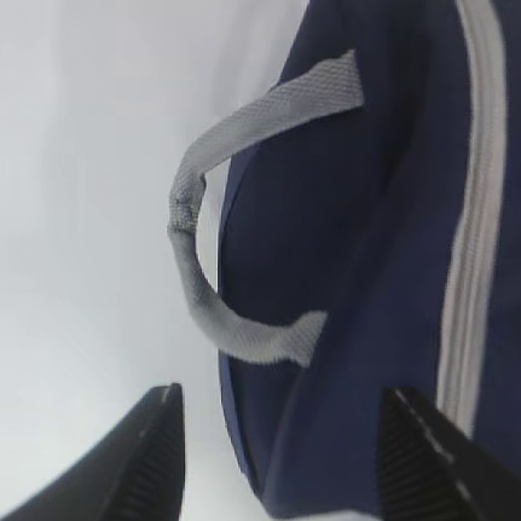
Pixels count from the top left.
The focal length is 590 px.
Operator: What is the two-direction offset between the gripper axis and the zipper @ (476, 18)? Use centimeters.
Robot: 7.1cm right, 8.0cm up
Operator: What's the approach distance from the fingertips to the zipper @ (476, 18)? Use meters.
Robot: 0.132m
